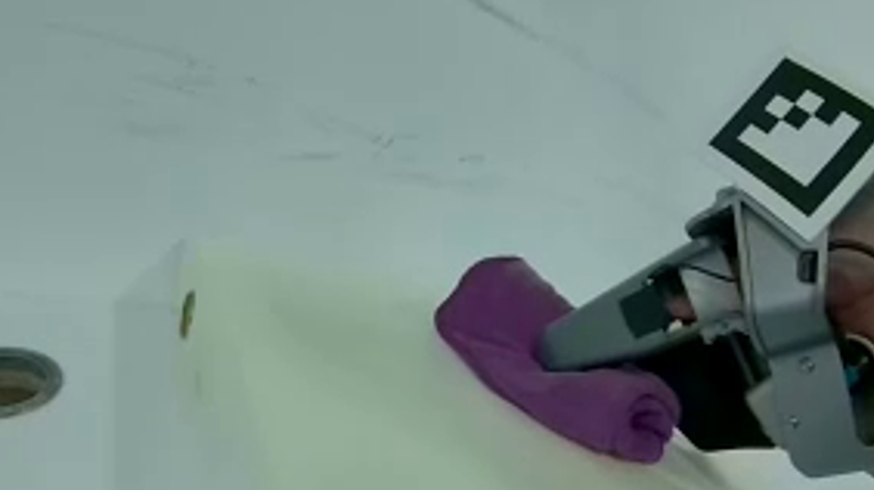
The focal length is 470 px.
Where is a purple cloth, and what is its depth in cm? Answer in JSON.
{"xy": [624, 414], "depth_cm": 20.9}
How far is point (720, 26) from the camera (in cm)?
52.7
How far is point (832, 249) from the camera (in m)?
0.135
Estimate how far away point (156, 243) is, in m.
0.318
